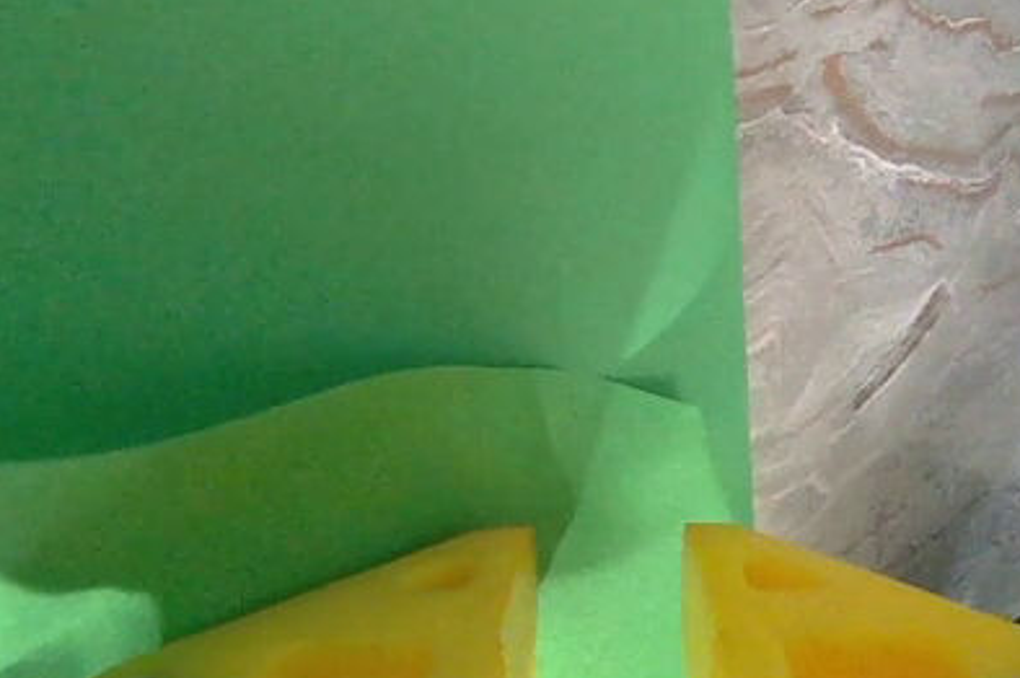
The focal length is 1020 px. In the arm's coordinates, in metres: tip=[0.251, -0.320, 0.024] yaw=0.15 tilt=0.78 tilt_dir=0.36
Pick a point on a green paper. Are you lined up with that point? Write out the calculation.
Green paper: pixel (22, 575)
Spot straight below the gripper: (570, 559)
Error right in the image: about -0.045 m
Error up in the image: about 0.019 m
Image right, in the arm's axes = (cos(yaw), sin(yaw)) = (cos(0.15), sin(0.15)) = (0.989, 0.149)
Image up, in the arm's axes = (-sin(yaw), cos(yaw)) = (-0.149, 0.989)
Move = error right * image right + error up * image up = -0.045 * (0.989, 0.149) + 0.019 * (-0.149, 0.989) = (-0.047, 0.012) m
Target = tip + move = (0.251, -0.320) + (-0.047, 0.012) = (0.204, -0.308) m
Length of the move = sqrt((-0.047)^2 + 0.012^2) = 0.049 m
Lined up (within 0.02 m)? 0.049 >= 0.02, so no
